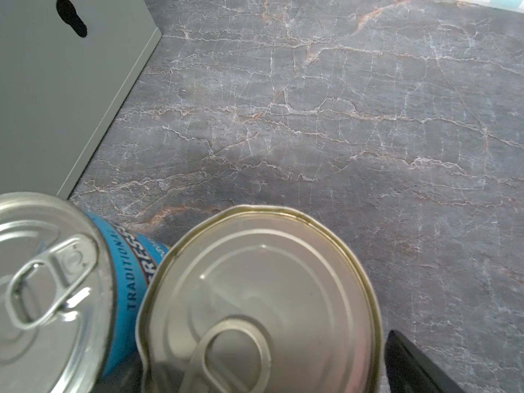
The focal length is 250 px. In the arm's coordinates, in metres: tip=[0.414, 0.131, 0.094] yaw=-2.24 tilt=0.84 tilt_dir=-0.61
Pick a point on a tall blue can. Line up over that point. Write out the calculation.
Tall blue can: at (8, 303)
Spot straight below the gripper: (274, 349)
Error right in the picture ~ -0.086 m
Error up in the picture ~ 0.015 m
Picture right, in the arm's axes = (cos(yaw), sin(yaw)) = (cos(-2.24), sin(-2.24)) = (-0.620, -0.784)
Picture up, in the arm's axes = (-sin(yaw), cos(yaw)) = (0.784, -0.620)
Move = error right * picture right + error up * picture up = -0.086 * (-0.620, -0.784) + 0.015 * (0.784, -0.620) = (0.065, 0.058) m
Goal = tip + move = (0.414, 0.131) + (0.065, 0.058) = (0.479, 0.189) m
Length of the move = sqrt(0.065**2 + 0.058**2) = 0.087 m
Already lined up (within 0.02 m)? 0.087 >= 0.02, so no
